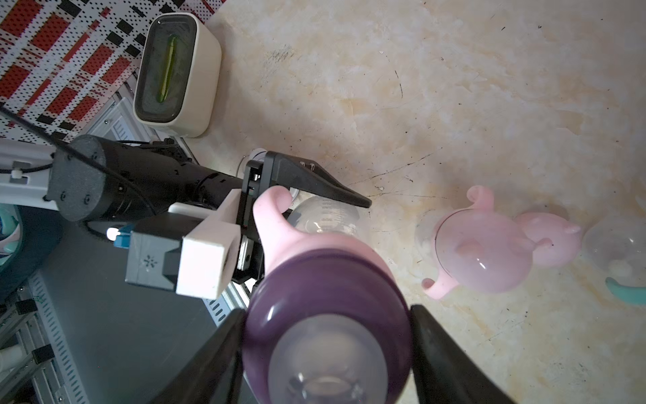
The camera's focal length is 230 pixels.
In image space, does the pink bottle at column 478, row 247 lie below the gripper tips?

No.

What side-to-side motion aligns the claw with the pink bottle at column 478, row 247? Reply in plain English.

The lateral move that lines the hand up with the pink bottle at column 478, row 247 is 11.8 cm right.

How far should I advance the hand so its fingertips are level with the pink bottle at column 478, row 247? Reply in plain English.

In the gripper's forward direction, the gap from the tips to the pink bottle at column 478, row 247 measures 8.0 cm.

